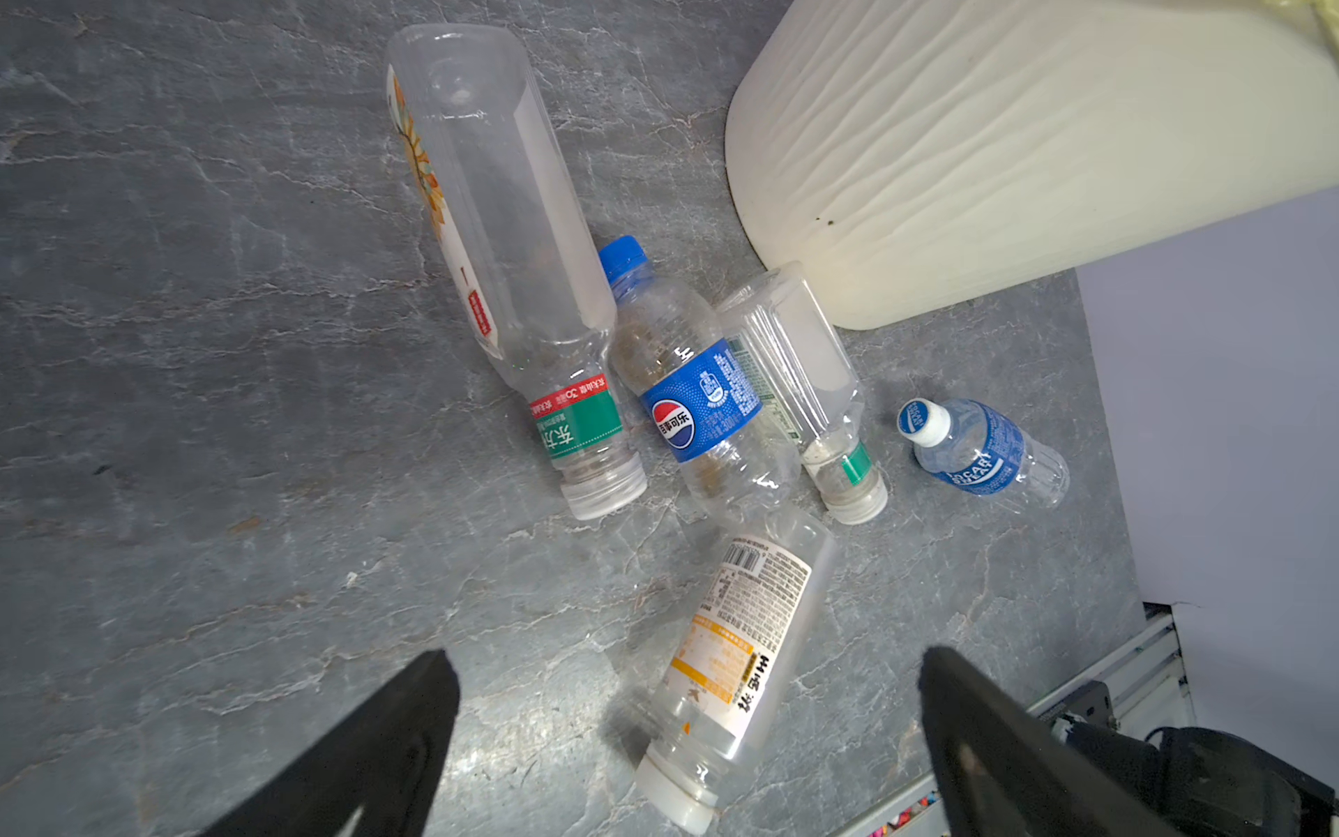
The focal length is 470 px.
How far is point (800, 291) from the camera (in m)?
0.270
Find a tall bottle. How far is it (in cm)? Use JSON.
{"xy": [462, 94], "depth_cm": 19.5}
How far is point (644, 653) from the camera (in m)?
0.261
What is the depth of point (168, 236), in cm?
19.3
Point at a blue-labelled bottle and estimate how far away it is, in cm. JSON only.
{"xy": [973, 448], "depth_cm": 34.5}
